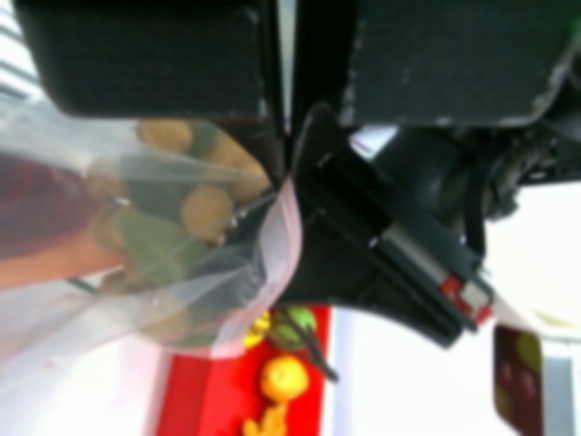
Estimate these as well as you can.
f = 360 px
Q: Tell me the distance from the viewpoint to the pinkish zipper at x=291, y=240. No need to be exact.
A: Seen from the camera, the pinkish zipper at x=291, y=240 lies at a depth of 15 cm.
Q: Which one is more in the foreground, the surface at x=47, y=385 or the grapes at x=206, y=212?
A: Between the surface at x=47, y=385 and the grapes at x=206, y=212, the lens is nearest to the grapes at x=206, y=212.
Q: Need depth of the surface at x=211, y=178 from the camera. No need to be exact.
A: Along the camera's viewing axis, the surface at x=211, y=178 is 18 cm out.
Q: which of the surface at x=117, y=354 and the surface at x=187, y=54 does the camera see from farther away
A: As for the surface at x=117, y=354 and the surface at x=187, y=54, the farther away is the surface at x=117, y=354.
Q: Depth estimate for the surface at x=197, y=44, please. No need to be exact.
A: The distance from the camera to the surface at x=197, y=44 is 3 cm.
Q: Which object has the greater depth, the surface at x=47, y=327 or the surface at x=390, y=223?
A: Between the surface at x=47, y=327 and the surface at x=390, y=223, the more distant from the lens is the surface at x=47, y=327.
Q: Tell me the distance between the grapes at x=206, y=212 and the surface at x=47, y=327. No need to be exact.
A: distance from the grapes at x=206, y=212 to the surface at x=47, y=327 is roughly 23 cm
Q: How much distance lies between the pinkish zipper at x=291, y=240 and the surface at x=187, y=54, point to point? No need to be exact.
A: Between the pinkish zipper at x=291, y=240 and the surface at x=187, y=54, the distance is 13 cm.
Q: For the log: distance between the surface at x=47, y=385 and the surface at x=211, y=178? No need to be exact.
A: From the surface at x=47, y=385 to the surface at x=211, y=178 it is 27 cm.
